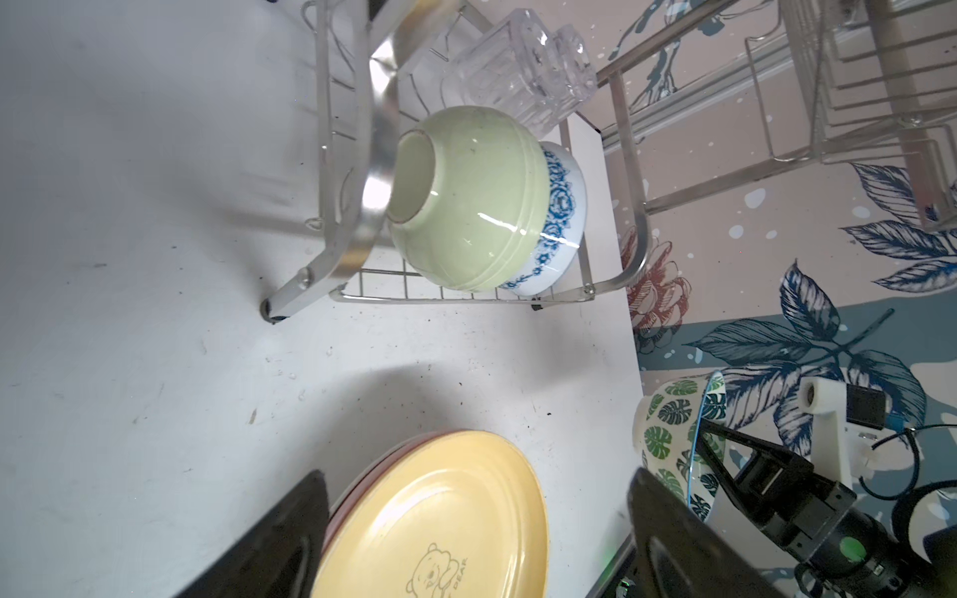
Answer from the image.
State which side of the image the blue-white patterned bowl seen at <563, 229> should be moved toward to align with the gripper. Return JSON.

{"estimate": "left"}

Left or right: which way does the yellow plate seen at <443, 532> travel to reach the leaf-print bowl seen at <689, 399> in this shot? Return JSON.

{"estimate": "right"}

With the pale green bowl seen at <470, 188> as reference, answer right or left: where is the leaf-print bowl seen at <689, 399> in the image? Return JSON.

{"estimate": "right"}

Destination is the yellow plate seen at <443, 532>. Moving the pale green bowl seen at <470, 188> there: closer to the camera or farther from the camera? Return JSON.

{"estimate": "farther"}

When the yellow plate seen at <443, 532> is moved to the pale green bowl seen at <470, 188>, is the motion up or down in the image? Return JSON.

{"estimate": "up"}

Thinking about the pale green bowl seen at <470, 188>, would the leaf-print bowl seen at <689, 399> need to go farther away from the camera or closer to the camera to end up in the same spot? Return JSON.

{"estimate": "closer"}

